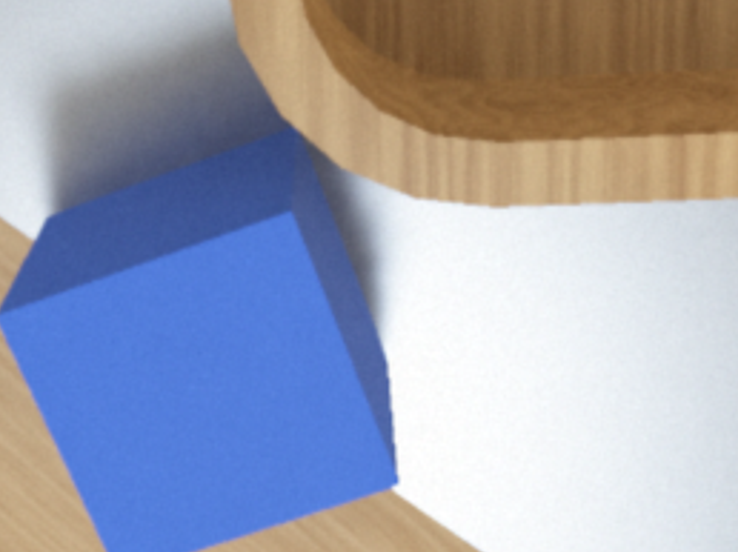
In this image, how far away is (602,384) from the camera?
238 millimetres

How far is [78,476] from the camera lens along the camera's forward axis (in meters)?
0.199

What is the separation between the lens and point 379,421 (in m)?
0.201

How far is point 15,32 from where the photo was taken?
0.714ft

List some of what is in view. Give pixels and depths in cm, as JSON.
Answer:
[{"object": "cube", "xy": [204, 356], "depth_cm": 19.4}]

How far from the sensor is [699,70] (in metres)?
0.219
